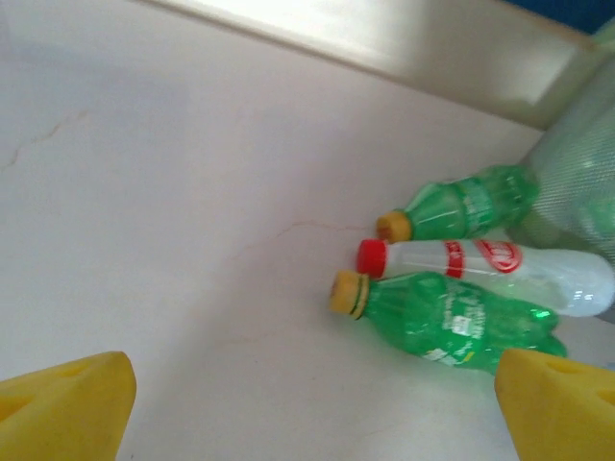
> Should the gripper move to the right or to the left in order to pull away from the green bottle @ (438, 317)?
left
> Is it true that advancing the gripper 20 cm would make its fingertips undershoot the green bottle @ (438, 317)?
no
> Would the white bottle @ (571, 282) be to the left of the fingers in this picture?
no
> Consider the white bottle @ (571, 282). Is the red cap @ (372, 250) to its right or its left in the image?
left
